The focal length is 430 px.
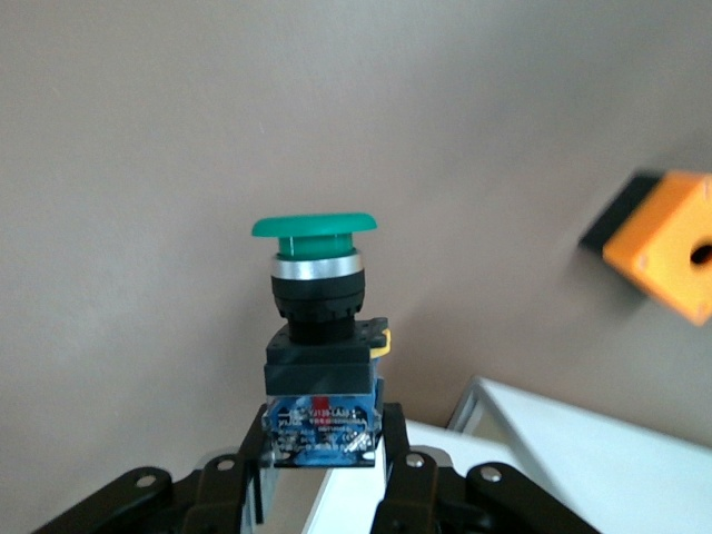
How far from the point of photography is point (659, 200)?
0.994 feet

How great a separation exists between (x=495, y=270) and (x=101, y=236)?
0.294 m

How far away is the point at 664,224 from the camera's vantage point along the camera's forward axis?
0.285 meters

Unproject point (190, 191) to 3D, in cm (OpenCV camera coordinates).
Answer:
(-11.7, -5.4, 30.0)

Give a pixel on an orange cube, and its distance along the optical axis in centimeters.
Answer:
(668,246), 28.4 centimeters

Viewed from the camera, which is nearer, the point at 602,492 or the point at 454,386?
the point at 602,492

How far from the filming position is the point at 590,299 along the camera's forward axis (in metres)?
0.356

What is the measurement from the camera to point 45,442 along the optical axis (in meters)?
0.349

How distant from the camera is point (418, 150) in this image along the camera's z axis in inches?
12.03

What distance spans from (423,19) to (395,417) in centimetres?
25.4

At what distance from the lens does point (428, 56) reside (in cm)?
28.6

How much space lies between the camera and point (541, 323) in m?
0.359

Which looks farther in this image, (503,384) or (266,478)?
(503,384)

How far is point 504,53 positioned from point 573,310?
20.9 cm

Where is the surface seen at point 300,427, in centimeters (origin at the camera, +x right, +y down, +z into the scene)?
(-1.8, 4.9, 13.1)

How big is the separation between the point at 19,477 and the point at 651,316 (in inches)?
21.71

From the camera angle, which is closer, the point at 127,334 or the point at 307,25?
the point at 307,25

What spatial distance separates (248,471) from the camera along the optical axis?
12.0 centimetres
